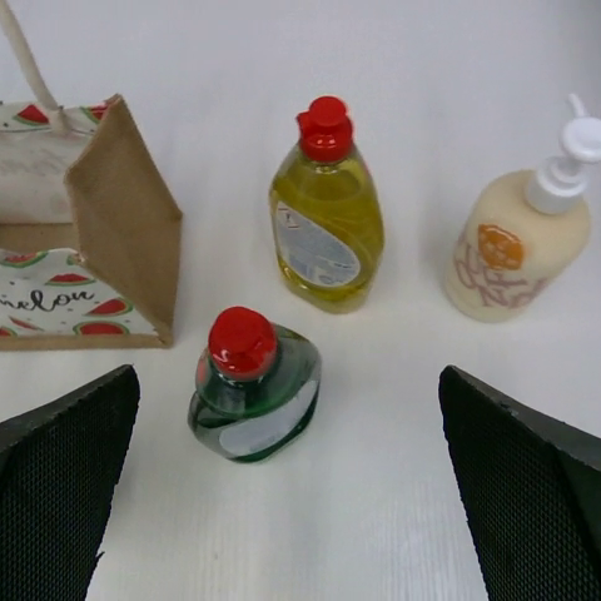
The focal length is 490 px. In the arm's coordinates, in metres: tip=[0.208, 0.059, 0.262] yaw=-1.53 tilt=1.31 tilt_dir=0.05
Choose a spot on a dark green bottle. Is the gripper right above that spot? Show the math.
Dark green bottle: pixel (257, 376)
Going straight down, the gripper lands at: (306, 470)
Gap right in the picture ~ -0.018 m
Gap up in the picture ~ 0.021 m
Picture right, in the arm's axes = (cos(yaw), sin(yaw)) = (cos(-1.53), sin(-1.53)) = (0.041, -0.999)
Picture up, in the arm's axes = (-sin(yaw), cos(yaw)) = (0.999, 0.041)
Move = gap right * picture right + gap up * picture up = -0.018 * (0.041, -0.999) + 0.021 * (0.999, 0.041) = (0.020, 0.019) m
Target = tip + move = (0.208, 0.059) + (0.020, 0.019) = (0.228, 0.078) m
Distance to move = sqrt(0.020**2 + 0.019**2) = 0.028 m
Lined up (within 0.02 m)? 0.028 >= 0.02, so no
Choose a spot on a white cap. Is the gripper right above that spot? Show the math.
White cap: pixel (589, 138)
Going straight down, the gripper lands at: (306, 470)
Gap right in the picture ~ 0.159 m
Gap up in the picture ~ 0.148 m
Picture right, in the arm's axes = (cos(yaw), sin(yaw)) = (cos(-1.53), sin(-1.53)) = (0.041, -0.999)
Picture up, in the arm's axes = (-sin(yaw), cos(yaw)) = (0.999, 0.041)
Move = gap right * picture right + gap up * picture up = 0.159 * (0.041, -0.999) + 0.148 * (0.999, 0.041) = (0.154, -0.153) m
Target = tip + move = (0.208, 0.059) + (0.154, -0.153) = (0.362, -0.094) m
Distance to move = sqrt(0.154**2 + (-0.153)**2) = 0.217 m
Lined up (within 0.02 m)? 0.217 >= 0.02, so no
